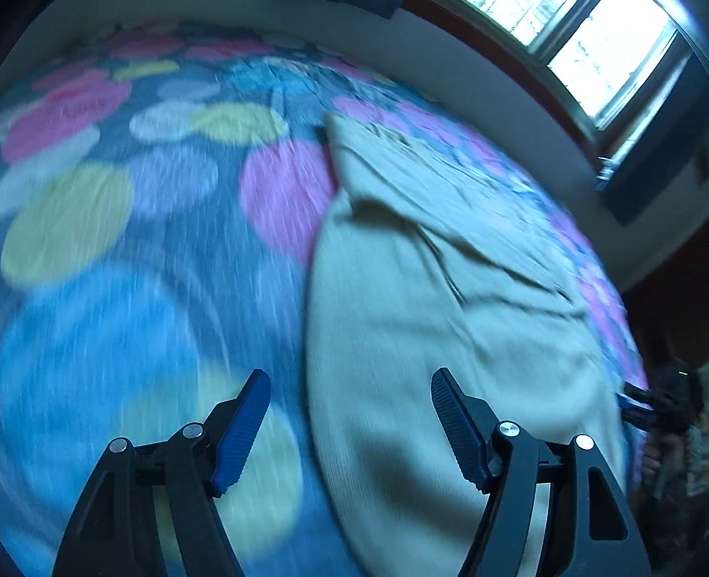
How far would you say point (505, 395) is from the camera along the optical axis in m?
0.16

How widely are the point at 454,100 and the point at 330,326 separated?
0.85 m

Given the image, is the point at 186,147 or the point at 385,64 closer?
the point at 186,147

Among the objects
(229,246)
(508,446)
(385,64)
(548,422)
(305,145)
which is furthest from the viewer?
(385,64)

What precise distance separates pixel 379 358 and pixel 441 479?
6.9 centimetres

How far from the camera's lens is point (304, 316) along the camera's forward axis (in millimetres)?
138

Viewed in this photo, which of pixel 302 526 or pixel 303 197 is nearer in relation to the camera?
pixel 302 526

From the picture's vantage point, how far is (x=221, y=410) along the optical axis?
0.08 m

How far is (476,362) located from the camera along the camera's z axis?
6.54 inches

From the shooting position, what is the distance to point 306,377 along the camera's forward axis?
121 millimetres

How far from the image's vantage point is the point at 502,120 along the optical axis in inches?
27.93

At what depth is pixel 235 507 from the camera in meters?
0.08

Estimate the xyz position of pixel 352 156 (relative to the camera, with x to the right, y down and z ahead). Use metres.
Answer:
(-0.001, -0.121, 0.243)

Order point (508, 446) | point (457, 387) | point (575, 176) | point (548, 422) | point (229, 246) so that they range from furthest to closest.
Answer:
point (575, 176), point (548, 422), point (229, 246), point (457, 387), point (508, 446)

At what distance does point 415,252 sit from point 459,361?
8.8 centimetres

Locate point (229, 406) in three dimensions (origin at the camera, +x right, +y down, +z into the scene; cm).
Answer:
(-4.1, 3.8, 8.1)

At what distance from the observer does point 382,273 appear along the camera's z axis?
0.18 m

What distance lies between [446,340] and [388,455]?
0.261 ft

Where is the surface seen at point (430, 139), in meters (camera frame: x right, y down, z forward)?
(0.129, -0.255, 0.426)

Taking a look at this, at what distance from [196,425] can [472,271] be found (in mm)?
229

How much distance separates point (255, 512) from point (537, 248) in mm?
463

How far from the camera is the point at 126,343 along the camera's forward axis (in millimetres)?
89

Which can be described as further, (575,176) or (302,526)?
(575,176)
